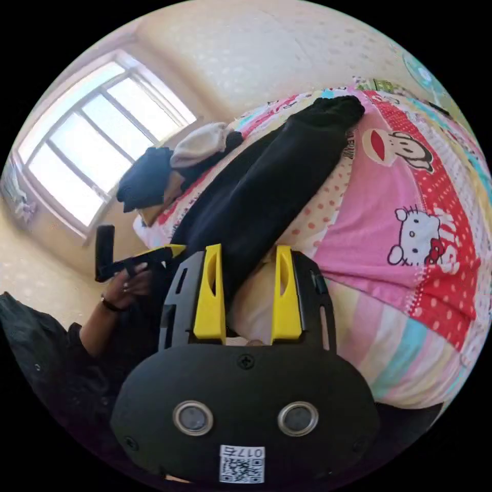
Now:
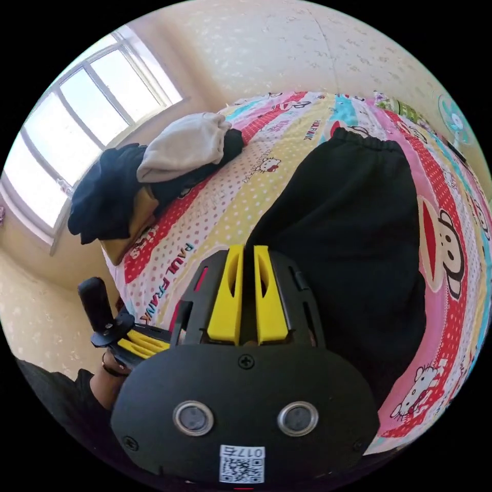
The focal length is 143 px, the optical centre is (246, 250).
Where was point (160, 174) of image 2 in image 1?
[185, 161]
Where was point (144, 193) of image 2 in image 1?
[174, 173]
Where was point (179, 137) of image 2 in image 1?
[196, 138]
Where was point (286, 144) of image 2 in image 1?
[268, 131]
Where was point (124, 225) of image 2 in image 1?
[160, 194]
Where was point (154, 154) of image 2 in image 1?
[181, 149]
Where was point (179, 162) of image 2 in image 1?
[197, 152]
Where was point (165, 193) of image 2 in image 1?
[189, 173]
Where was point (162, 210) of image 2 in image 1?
[186, 184]
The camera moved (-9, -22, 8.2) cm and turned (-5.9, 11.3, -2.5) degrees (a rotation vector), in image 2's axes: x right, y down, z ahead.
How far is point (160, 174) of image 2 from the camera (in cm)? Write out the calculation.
Same point in image 1: (185, 161)
Lens distortion: too large to triangulate
Depth: about 31.5 cm
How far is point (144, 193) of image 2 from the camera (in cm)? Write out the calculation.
Same point in image 1: (174, 173)
Lens distortion: too large to triangulate
Depth: about 31.7 cm
